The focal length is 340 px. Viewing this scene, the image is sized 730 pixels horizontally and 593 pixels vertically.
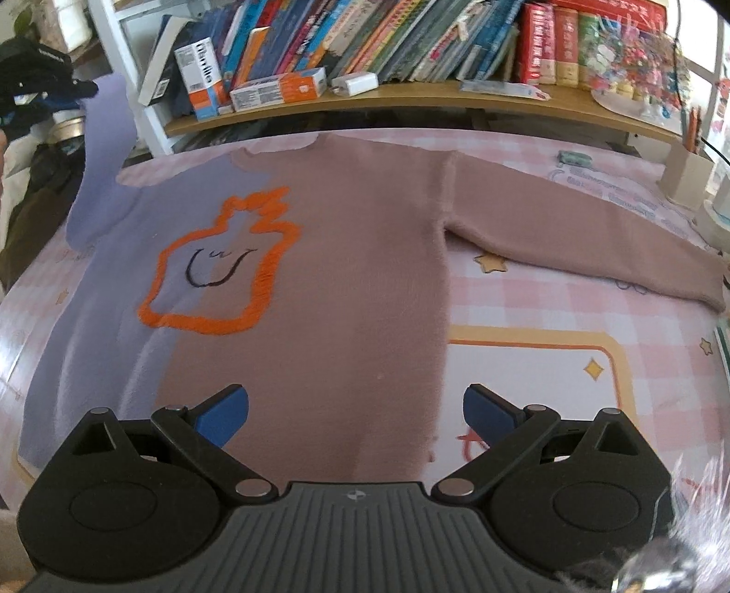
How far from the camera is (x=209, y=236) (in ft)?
1.022

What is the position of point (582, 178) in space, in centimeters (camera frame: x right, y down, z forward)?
(24.6, -13.4, 31.6)

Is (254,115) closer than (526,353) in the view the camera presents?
No

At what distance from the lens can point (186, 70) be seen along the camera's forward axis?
1.388 ft

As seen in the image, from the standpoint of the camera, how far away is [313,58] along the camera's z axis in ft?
1.470

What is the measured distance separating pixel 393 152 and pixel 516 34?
0.287 meters

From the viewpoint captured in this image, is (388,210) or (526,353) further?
(388,210)

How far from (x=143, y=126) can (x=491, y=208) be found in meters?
0.607

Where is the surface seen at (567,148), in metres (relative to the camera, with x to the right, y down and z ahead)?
(0.261, -0.190, 0.358)

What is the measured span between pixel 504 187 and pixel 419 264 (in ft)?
0.460

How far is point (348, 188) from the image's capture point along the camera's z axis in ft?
1.069

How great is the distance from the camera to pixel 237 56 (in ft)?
1.478

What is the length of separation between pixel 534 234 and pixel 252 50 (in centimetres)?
51.3

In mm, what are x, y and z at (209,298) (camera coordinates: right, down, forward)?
(-124, 1, 256)

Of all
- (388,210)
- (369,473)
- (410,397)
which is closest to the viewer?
(369,473)

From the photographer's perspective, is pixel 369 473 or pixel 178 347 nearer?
pixel 369 473

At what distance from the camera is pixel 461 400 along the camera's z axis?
188 mm

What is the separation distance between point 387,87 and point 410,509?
52.7 centimetres

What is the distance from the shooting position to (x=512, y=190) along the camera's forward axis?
0.988ft

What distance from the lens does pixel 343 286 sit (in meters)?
0.245

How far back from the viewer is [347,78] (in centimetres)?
42.2

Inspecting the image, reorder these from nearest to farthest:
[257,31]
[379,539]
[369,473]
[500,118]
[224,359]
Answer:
[379,539] < [369,473] < [224,359] < [257,31] < [500,118]

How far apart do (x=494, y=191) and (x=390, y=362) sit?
0.202 m
